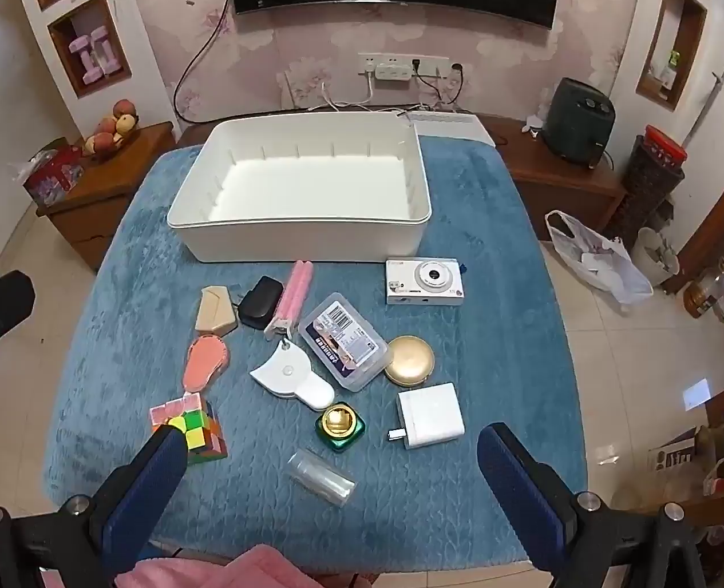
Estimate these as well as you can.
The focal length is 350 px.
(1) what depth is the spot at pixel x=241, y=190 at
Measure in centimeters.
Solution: I'd say 52.0 centimetres.
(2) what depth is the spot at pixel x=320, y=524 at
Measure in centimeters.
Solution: I'd say 27.5 centimetres.
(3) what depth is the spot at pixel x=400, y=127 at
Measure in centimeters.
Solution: I'd say 51.1 centimetres.
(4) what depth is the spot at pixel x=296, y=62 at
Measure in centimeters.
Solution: I'd say 107.4 centimetres.
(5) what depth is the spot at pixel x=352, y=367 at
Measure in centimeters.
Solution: I'd say 32.7 centimetres.
